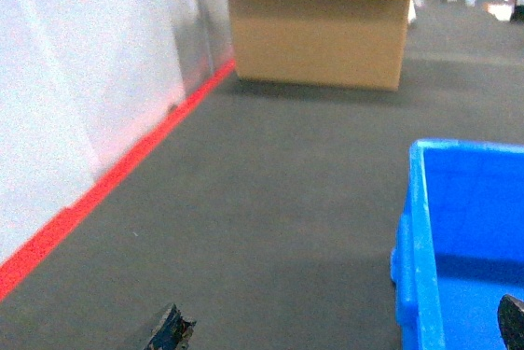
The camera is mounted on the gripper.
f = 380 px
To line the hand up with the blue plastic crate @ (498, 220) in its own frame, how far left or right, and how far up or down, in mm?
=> In the tool frame, pointing the fingers straight at the blue plastic crate @ (498, 220) calls for a shift of 221 millimetres to the right and 146 millimetres down.
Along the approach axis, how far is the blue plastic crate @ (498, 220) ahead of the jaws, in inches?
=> The blue plastic crate @ (498, 220) is 12.2 inches ahead.
